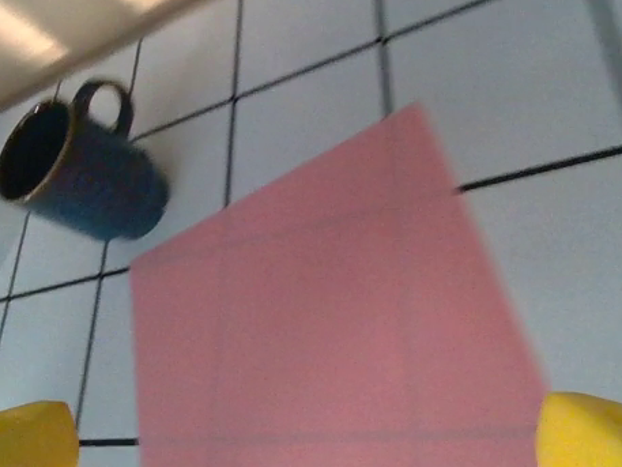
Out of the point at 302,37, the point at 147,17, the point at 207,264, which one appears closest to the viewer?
the point at 207,264

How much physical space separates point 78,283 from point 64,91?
19.4 cm

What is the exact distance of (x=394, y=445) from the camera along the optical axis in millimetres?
212

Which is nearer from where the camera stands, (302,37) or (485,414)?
(485,414)

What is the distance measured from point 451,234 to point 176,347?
0.155m

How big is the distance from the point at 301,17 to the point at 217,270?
166mm

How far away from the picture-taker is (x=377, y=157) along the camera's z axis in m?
0.265

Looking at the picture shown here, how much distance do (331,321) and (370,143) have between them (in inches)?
3.59

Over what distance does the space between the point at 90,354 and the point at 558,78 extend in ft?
0.949

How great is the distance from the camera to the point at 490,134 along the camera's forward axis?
0.787 ft

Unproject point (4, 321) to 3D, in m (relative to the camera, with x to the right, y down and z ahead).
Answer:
(-0.220, 0.064, 0.376)

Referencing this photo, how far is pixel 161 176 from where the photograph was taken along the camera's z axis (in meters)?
0.328

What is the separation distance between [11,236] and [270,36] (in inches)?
10.07

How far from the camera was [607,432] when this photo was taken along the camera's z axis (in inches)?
2.94

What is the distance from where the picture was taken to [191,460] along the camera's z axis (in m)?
0.256

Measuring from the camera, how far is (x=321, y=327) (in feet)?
0.810

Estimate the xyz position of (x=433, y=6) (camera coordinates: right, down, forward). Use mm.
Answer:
(64, -119, 282)

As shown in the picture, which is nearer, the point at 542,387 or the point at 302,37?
the point at 542,387

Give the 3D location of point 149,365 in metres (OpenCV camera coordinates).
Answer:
(-0.089, 0.072, 0.292)

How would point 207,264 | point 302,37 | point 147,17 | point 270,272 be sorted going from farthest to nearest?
point 147,17
point 302,37
point 207,264
point 270,272

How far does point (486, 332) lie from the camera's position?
21.0 centimetres

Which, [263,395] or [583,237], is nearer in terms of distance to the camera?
[583,237]

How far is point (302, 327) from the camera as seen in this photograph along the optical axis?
252 mm
